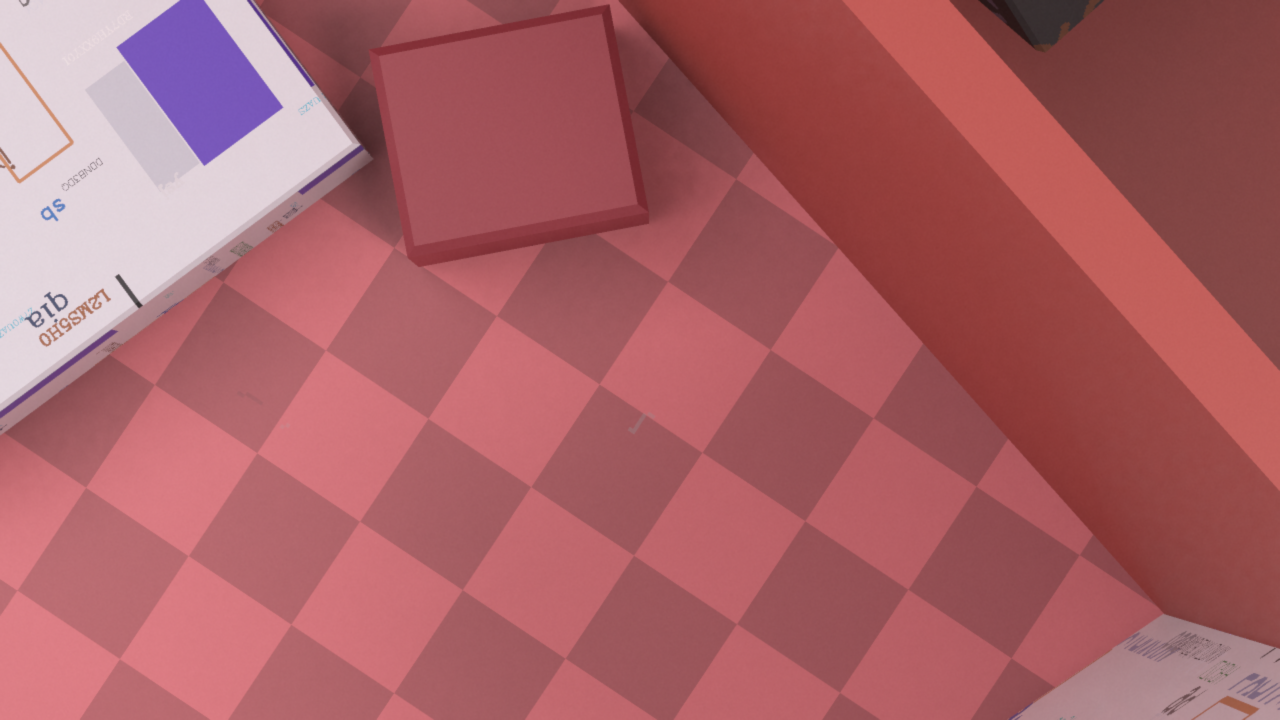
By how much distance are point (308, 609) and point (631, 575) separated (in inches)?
1.99

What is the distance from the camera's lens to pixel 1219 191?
0.587 meters

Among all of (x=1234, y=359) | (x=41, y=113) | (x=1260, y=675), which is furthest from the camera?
(x=41, y=113)

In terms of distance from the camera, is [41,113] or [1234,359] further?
[41,113]

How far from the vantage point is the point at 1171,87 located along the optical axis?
0.587 metres

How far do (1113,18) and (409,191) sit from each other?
0.115 m

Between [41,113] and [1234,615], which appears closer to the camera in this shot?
[1234,615]

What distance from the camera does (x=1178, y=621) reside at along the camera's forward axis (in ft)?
1.861

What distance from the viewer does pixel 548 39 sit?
56.1cm

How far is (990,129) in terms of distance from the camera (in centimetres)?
37.0

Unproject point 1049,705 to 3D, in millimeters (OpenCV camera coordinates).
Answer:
(62, 52, 571)

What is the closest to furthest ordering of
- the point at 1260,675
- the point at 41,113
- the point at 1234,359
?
the point at 1234,359, the point at 1260,675, the point at 41,113

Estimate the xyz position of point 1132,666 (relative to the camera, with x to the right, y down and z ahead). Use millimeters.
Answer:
(72, 45, 552)

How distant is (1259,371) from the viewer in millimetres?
369

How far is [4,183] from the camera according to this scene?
1.844 feet

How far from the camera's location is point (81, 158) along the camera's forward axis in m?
0.562

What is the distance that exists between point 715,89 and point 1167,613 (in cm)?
10.7

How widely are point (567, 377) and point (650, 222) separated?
0.027 metres

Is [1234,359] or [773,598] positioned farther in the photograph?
[773,598]

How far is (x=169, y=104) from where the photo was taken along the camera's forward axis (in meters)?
0.562

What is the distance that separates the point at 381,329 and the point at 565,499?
0.039 m

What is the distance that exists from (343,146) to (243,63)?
0.019 metres

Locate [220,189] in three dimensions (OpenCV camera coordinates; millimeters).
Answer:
(-62, -25, 562)
